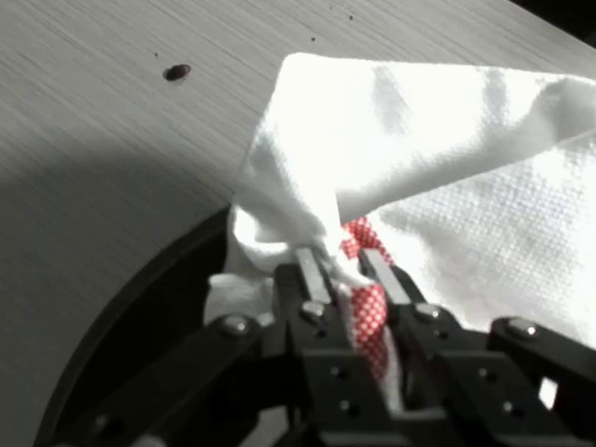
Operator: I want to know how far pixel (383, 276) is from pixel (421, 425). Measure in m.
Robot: 0.059m
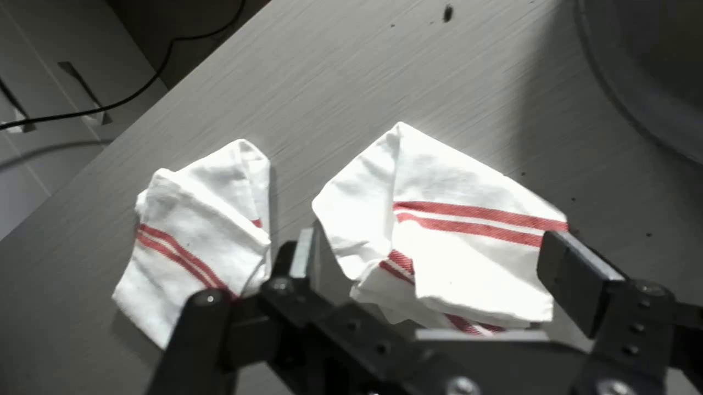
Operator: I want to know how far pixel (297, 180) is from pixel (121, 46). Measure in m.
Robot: 1.198m
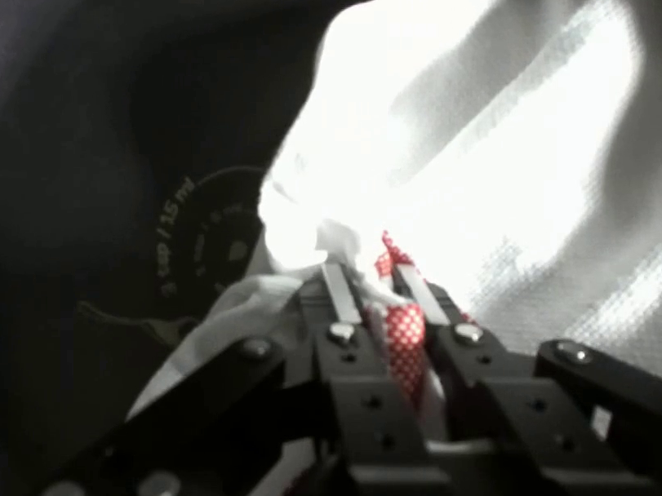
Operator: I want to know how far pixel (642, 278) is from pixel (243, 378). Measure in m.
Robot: 0.117m
